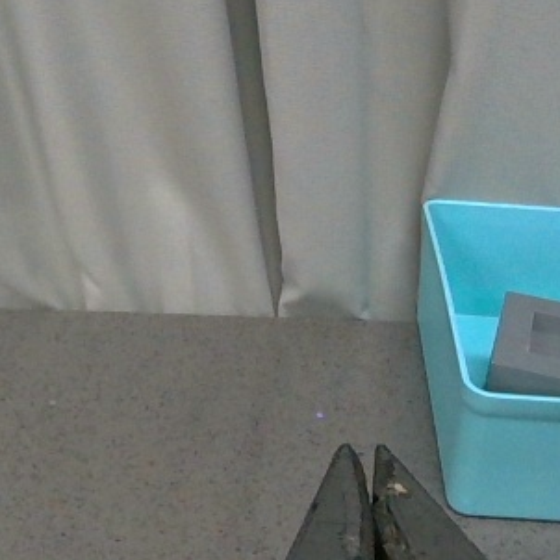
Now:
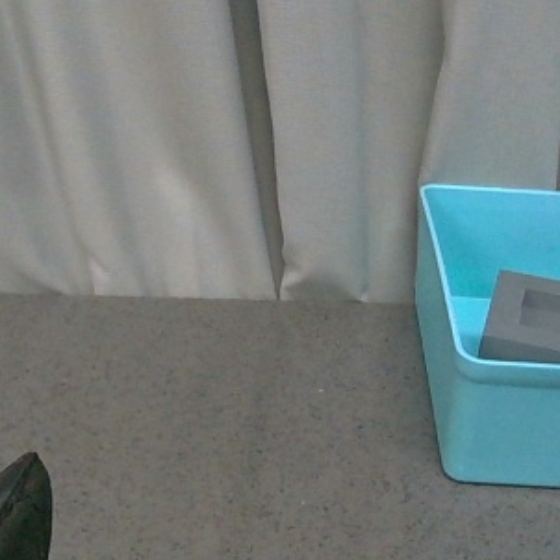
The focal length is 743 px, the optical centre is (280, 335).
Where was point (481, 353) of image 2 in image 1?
[488, 383]
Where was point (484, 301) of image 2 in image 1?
[491, 321]
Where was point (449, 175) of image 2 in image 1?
[454, 190]
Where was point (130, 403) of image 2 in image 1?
[122, 427]
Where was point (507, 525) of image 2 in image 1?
out of view
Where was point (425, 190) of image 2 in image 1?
[429, 205]
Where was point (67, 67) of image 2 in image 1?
[58, 76]
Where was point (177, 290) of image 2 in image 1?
[171, 305]
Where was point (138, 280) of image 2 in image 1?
[131, 296]
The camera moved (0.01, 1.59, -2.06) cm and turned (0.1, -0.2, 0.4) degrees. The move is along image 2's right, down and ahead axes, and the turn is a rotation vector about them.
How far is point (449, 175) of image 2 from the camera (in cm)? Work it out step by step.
Match in image 1: (454, 190)
Lens distortion: small
Corrected for the turn = (454, 190) rotated by (-0.1, 0.2, -0.4) degrees = (456, 190)
Shift in y = 190 - 175 = 15 px
Pixels from centre = 190 - 335 = -145 px
Depth = (focal length * move down - pixels from centre * move ahead) / shift = (743 * 1.59 - (-145) * (-2.06)) / 15 = (1181.37 - 298.7) / 15 = 882.67 / 15 = 58.8 cm
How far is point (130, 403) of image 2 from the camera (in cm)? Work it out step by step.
Match in image 1: (122, 427)
Lens distortion: small
Corrected for the turn = (122, 427) rotated by (-0.1, 0.2, -0.4) degrees = (125, 429)
Shift in y = 429 - 403 = 26 px
Pixels from centre = 429 - 335 = 94 px
Depth = (focal length * move down - pixels from centre * move ahead) / shift = (743 * 1.59 - 94 * (-2.06)) / 26 = (1181.37 - (-193.64)) / 26 = 1375.01 / 26 = 52.9 cm
